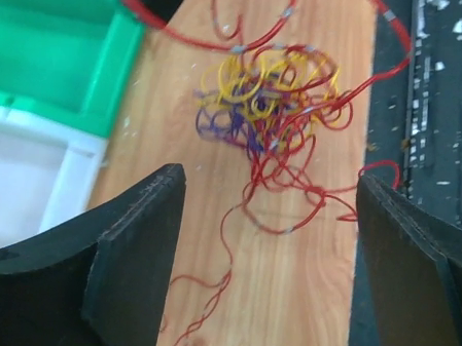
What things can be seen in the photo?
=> Red, yellow and purple strings, a wooden surface, green and white containers, dark patterned fabric, black gripper fingers
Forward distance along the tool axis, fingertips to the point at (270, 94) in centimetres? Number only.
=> 18.6
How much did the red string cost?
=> Can't tell from the photo
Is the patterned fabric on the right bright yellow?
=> No, the patterned fabric is dark with small pale marks.
